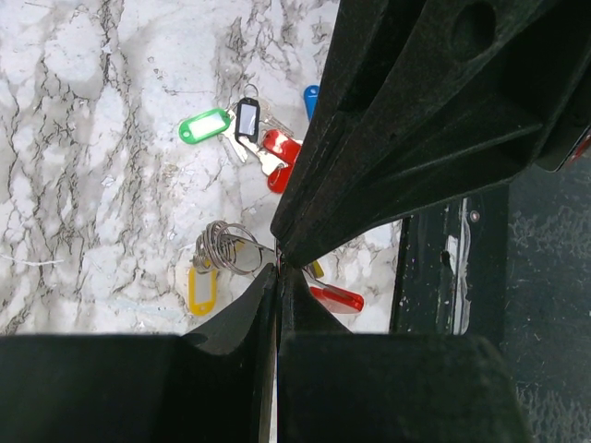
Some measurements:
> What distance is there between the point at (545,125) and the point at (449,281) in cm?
Straight line: 31 centimetres.
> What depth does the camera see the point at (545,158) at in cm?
Close to 10 centimetres.
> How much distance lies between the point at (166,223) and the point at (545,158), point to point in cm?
That's roughly 27 centimetres.
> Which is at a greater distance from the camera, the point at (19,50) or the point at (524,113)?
The more distant is the point at (19,50).
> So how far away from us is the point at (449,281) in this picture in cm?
Estimated at 37 centimetres.
